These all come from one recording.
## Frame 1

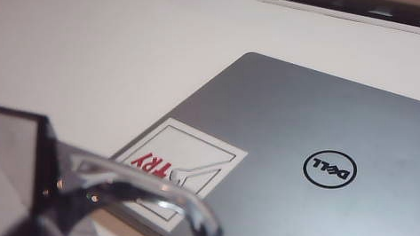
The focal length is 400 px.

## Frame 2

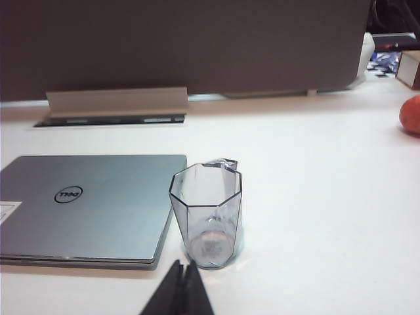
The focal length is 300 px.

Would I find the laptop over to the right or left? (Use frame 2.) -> left
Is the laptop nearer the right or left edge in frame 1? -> right
